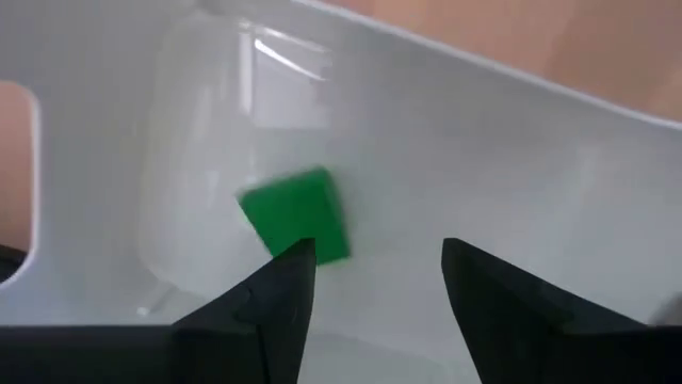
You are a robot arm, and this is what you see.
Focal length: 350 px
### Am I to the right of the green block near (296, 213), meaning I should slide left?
Yes.

